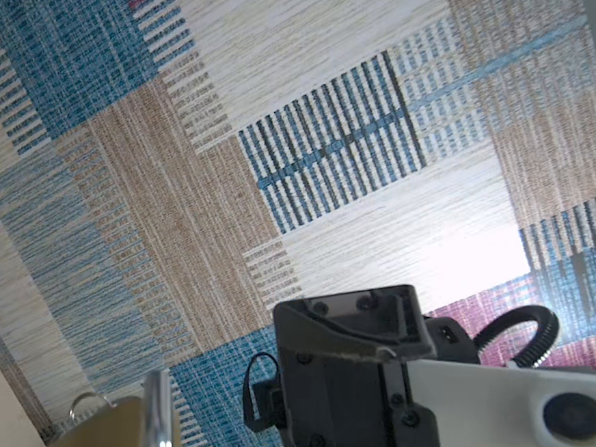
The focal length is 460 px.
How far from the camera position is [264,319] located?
0.75 meters

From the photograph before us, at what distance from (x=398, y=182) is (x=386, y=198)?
0.03m

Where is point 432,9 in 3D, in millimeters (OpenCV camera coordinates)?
(157, -253, 698)

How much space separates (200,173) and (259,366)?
315 millimetres

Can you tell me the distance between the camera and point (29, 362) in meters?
0.71

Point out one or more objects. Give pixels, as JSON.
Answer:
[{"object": "key ring", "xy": [89, 402]}]

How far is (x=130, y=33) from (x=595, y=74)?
1.991 feet

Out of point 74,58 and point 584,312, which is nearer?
point 74,58

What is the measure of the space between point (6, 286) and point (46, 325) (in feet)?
0.31

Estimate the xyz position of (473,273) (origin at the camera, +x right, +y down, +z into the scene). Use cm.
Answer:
(24.4, 7.4, 78.8)

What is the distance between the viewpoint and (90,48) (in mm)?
631

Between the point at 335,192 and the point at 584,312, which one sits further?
the point at 584,312

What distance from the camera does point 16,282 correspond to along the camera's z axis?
67.6 cm

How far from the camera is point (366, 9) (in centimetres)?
68.4

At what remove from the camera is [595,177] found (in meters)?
0.78

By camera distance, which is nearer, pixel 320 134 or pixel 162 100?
pixel 162 100

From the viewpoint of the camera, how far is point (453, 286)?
0.79 metres

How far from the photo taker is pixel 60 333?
2.312 feet
